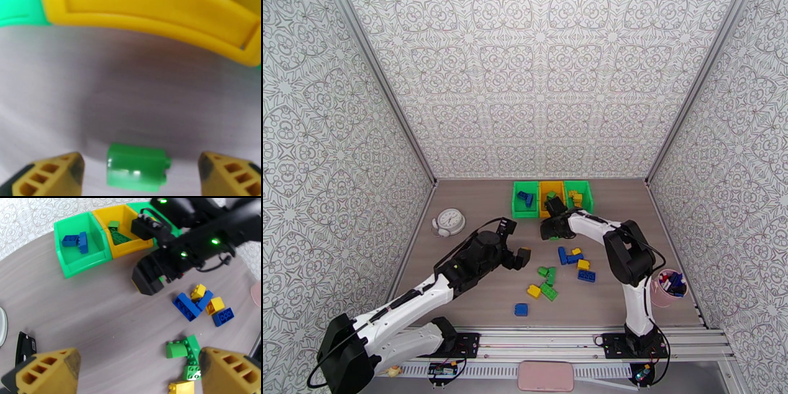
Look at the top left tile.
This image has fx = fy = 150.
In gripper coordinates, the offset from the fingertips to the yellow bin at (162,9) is 1 cm right, 9 cm up and 1 cm forward.
